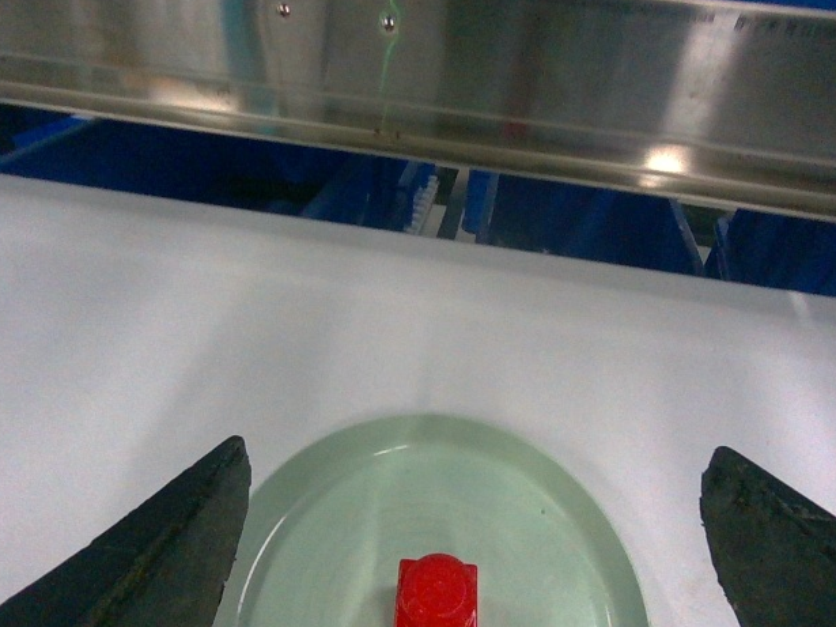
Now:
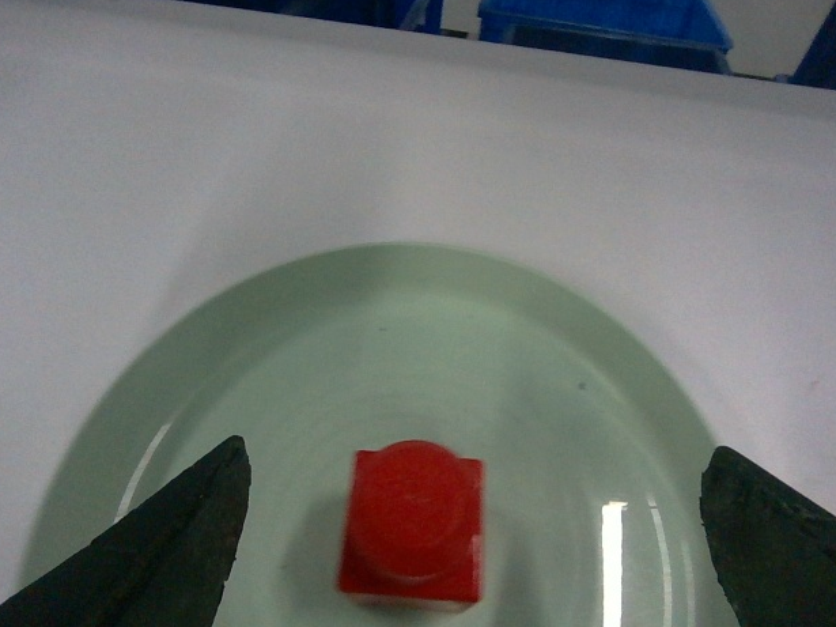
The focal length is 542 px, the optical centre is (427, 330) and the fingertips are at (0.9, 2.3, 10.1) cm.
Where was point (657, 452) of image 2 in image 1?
[592, 557]
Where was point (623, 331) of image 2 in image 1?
[569, 474]
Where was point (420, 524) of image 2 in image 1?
[441, 601]
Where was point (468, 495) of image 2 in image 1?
[469, 586]
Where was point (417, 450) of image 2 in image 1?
[440, 560]
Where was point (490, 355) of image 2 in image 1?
[482, 489]
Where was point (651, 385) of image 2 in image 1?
[588, 512]
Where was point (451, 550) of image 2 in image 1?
[460, 618]
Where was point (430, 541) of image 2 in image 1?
[447, 612]
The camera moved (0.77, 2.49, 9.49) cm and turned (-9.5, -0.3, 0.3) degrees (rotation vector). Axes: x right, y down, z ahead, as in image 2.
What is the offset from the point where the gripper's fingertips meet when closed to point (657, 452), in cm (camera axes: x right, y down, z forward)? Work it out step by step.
Same point in image 1: (592, 557)
Lens distortion: small
Without the rotation = (592, 557) rotated by (9.5, 0.3, -0.3) degrees = (587, 457)
Shift in x = 587 - 657 = -70 px
Pixels from centre = 587 - 427 = 160 px
Depth = (focal length · move right - pixels from centre · move ahead) / shift = (542 · 0.77 - 160 · 9.49) / (-70) = (417.34 - 1518.4) / (-70) = -1101.06 / (-70) = 15.7 cm
Right of the camera = (x - centre x) · depth / focal length = (657 - 427) · 15.7 / 542 = 6.7 cm
Down from the camera = (y - centre y) · depth / focal length = (452 - 330) · 15.7 / 542 = 3.5 cm
Offset = (right, down, depth) - fingertips = (6.7, 3.5, 15.7) - (0.9, 2.3, 10.1) = (5.8, 1.2, 5.6) cm
Between the fingers? no
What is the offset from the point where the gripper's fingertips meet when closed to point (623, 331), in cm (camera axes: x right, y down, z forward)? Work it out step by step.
Same point in image 1: (569, 474)
Lens distortion: small
Without the rotation = (569, 474) rotated by (9.5, 0.3, -0.3) degrees = (568, 380)
Shift in x = 568 - 623 = -55 px
Pixels from centre = 568 - 427 = 141 px
Depth = (focal length · move right - pixels from centre · move ahead) / shift = (542 · 0.77 - 141 · 9.49) / (-55) = (417.34 - 1338.09) / (-55) = -920.75 / (-55) = 16.7 cm
Right of the camera = (x - centre x) · depth / focal length = (623 - 427) · 16.7 / 542 = 6.0 cm
Down from the camera = (y - centre y) · depth / focal length = (331 - 330) · 16.7 / 542 = 0.0 cm
Offset = (right, down, depth) - fingertips = (6.0, 0.0, 16.7) - (0.9, 2.3, 10.1) = (5.1, -2.3, 6.6) cm
Between the fingers? no
